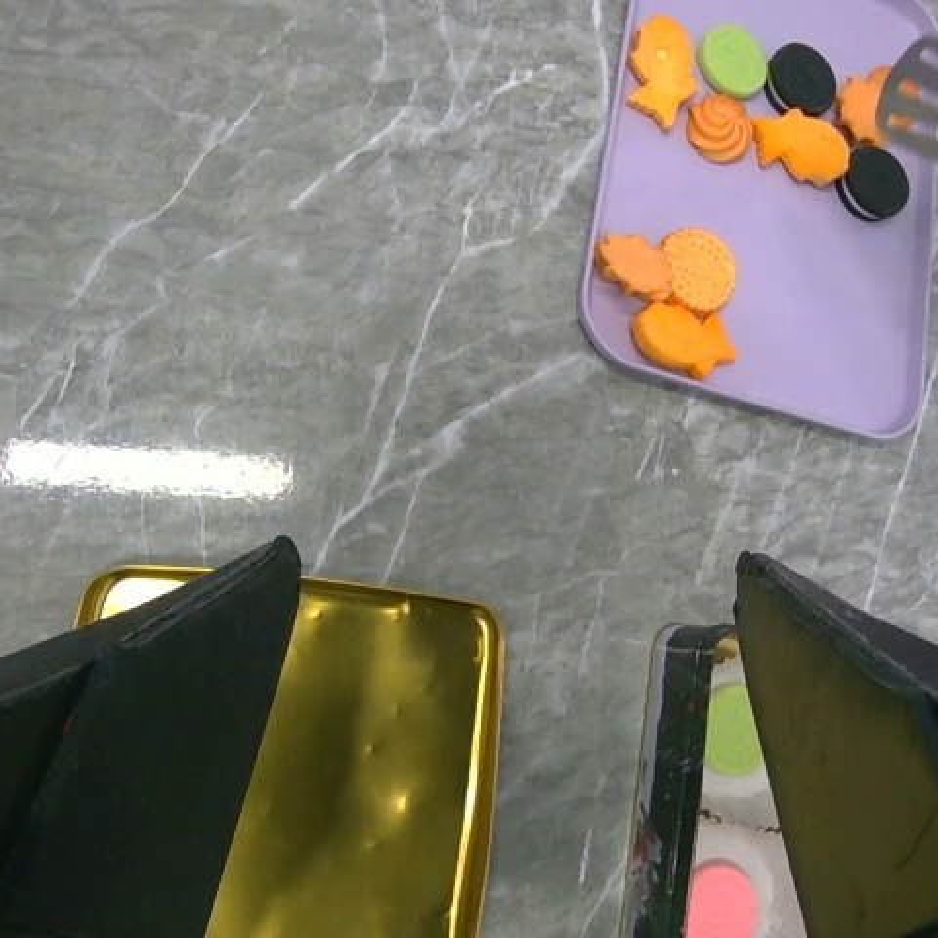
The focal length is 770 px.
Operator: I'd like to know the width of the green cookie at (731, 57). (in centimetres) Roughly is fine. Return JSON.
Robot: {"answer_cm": 4}
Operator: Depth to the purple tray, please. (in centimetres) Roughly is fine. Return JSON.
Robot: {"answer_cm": 45}
